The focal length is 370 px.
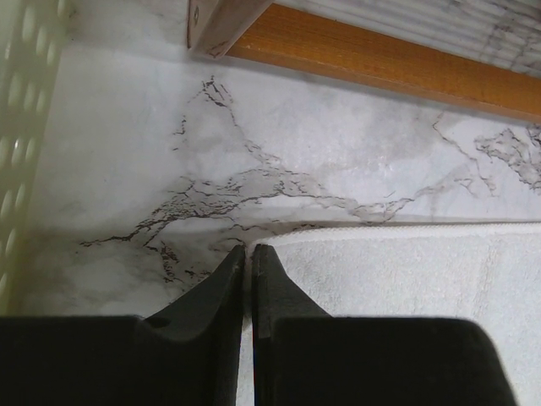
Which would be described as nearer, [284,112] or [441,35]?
[284,112]

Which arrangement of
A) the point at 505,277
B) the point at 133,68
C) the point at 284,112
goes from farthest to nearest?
the point at 505,277
the point at 284,112
the point at 133,68

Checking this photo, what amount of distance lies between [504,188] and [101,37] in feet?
0.734

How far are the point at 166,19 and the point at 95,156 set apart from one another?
59 mm

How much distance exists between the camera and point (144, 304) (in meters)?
0.154

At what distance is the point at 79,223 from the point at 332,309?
4.91 inches

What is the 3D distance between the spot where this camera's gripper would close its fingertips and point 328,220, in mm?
48

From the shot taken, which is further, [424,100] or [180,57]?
[424,100]

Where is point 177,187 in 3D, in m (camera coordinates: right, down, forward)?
(-0.039, -0.006, 0.151)

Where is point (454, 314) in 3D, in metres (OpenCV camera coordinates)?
(0.111, 0.067, 0.219)

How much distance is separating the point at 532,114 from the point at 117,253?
0.207 metres

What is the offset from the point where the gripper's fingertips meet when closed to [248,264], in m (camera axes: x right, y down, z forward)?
(-0.002, 0.007, 0.014)

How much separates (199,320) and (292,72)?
0.399 feet

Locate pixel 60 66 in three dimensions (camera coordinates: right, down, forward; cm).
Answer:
(-7.6, -4.9, 13.1)

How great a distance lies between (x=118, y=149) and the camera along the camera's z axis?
0.141 meters

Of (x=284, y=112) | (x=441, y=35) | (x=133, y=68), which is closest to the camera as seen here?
(x=133, y=68)

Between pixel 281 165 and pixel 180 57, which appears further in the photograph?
pixel 281 165

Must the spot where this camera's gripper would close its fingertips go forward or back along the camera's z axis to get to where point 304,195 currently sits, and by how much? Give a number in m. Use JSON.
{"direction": "forward", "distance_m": 0.023}

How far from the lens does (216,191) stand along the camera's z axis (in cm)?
15.7

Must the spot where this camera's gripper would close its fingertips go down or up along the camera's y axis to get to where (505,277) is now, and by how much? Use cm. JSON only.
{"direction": "down", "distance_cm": 2.6}

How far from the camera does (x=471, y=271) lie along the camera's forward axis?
0.219m

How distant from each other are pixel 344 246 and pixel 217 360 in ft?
0.424

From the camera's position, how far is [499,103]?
17.4 cm

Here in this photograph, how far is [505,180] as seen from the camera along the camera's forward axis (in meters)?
0.217

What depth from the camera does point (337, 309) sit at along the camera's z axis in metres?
0.189

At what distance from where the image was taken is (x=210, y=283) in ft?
0.327

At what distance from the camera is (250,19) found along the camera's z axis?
9.1 cm
